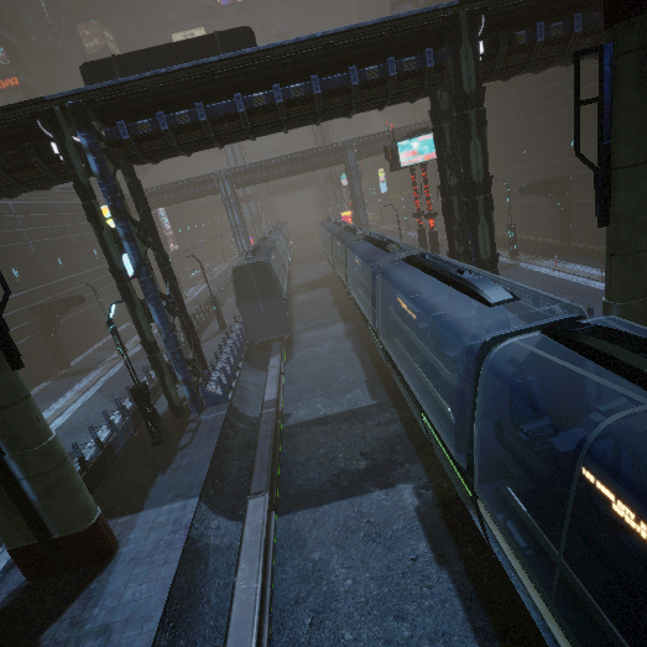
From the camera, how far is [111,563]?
10.1m

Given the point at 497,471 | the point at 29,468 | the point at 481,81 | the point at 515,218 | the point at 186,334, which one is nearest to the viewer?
the point at 497,471

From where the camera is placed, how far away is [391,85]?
1426cm

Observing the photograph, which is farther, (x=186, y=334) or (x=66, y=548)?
(x=186, y=334)

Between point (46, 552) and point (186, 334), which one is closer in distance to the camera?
point (46, 552)

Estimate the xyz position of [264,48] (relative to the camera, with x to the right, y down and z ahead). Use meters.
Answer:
(-1.83, -8.57, 12.91)

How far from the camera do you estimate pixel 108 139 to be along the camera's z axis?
1404cm

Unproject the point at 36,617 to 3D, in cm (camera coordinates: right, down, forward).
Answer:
(-661, 681, 907)

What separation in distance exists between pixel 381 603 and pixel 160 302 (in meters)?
12.7

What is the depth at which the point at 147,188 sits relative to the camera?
42.8 m

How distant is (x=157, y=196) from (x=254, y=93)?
105ft

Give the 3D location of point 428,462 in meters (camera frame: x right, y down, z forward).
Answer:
(3.38, 4.45, 12.35)

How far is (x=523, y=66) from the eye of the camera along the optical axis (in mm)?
14904

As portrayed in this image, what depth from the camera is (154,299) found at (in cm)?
1569

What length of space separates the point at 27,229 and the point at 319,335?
2318 centimetres

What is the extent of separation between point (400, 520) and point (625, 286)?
798 centimetres

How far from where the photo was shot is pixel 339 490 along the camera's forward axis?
39.8 feet

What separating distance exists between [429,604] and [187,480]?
26.7 ft

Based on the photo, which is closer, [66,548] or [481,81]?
[66,548]

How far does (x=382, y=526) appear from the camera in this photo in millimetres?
10407

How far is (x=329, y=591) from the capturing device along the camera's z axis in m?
9.01

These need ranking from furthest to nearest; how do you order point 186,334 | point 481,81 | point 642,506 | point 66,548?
point 186,334
point 481,81
point 66,548
point 642,506

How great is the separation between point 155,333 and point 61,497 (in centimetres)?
2561
